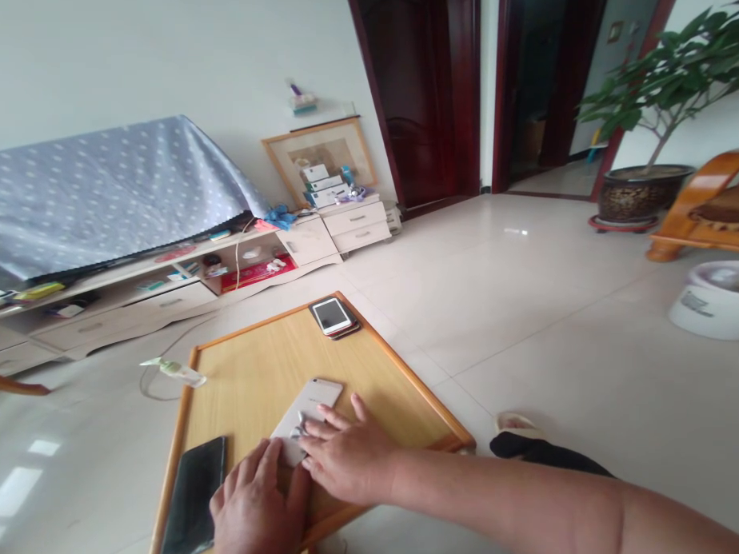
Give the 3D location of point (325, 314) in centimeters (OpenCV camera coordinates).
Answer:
(-10.2, 11.6, 59.8)

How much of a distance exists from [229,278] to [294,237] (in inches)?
27.95

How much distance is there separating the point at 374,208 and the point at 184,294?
147.1 centimetres

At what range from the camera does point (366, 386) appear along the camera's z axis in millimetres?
449

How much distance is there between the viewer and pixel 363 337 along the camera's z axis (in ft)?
1.847

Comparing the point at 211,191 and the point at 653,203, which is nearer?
the point at 653,203

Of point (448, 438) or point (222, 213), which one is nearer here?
point (448, 438)

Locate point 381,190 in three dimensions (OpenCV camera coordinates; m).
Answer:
(0.099, -0.950, 2.123)

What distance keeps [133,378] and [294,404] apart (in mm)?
1587

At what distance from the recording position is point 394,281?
176.1 cm

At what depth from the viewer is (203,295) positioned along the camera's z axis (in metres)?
1.691

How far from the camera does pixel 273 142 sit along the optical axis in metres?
1.706

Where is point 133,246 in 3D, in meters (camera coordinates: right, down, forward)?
(-1.505, -0.260, 1.642)

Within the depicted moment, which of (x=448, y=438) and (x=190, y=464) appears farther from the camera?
(x=190, y=464)

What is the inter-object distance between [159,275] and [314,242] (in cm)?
104.5

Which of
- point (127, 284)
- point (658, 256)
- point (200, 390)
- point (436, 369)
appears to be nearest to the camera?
point (200, 390)

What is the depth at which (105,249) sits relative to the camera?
164.0 cm

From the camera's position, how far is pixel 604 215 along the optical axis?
1483 millimetres

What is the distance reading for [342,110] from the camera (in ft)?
5.987

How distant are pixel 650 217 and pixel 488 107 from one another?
65.52 inches

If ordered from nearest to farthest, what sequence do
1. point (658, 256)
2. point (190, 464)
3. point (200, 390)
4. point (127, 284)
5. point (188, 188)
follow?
point (190, 464) → point (200, 390) → point (658, 256) → point (188, 188) → point (127, 284)

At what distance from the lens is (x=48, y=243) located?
162.1cm

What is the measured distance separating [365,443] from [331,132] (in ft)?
7.346
